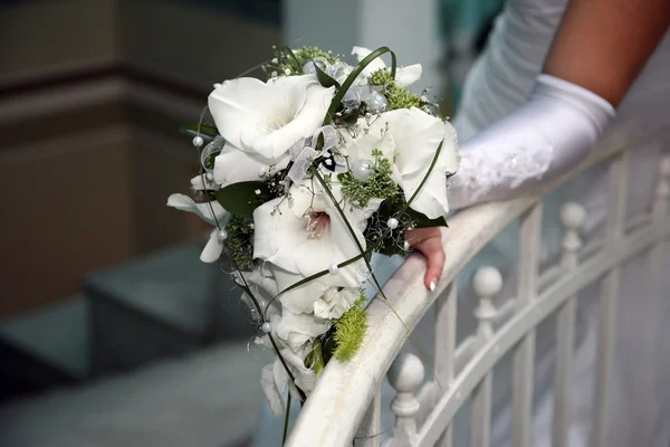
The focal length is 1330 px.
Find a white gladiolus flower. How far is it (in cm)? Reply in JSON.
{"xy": [269, 112], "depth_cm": 119.9}
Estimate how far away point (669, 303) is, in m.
1.883
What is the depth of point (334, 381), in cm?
112.8
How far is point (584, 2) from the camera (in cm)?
154.0
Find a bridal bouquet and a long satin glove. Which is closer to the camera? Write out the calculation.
Bridal bouquet: at (315, 198), depth ≈ 116.4 cm
Long satin glove: at (529, 144), depth ≈ 148.1 cm
Compare the depths: 116.4 < 148.1
Closer to the camera: bridal bouquet
